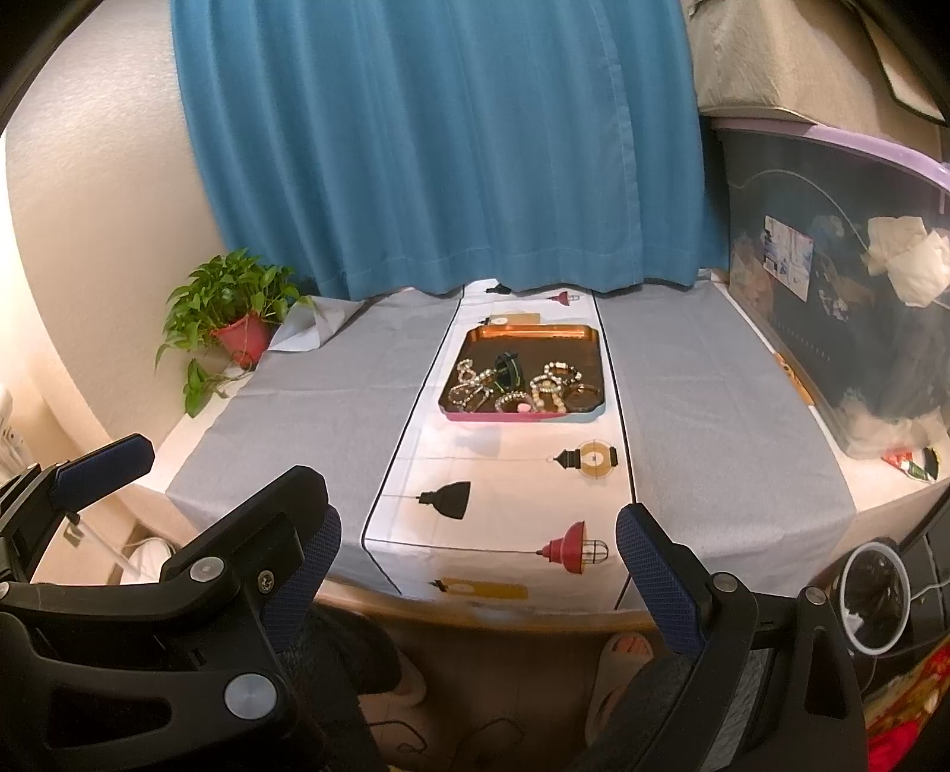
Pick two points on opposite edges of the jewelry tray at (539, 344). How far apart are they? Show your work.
Actual size ≈ 26.0 cm
Edge pixels: (450, 374), (602, 372)
Size in the image = √((602 - 450)² + (374 - 372)²) = 152 px
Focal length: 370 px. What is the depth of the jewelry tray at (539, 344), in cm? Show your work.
Distance = focal length × actual size / size in the image = 370 × 26.0 / 152 = 63.3 cm
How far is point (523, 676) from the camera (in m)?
0.645
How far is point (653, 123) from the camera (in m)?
0.522
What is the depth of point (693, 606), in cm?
6.5
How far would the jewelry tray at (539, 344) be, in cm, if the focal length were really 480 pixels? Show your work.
Distance = focal length × actual size / size in the image = 480 × 26.0 / 152 = 82.1 cm
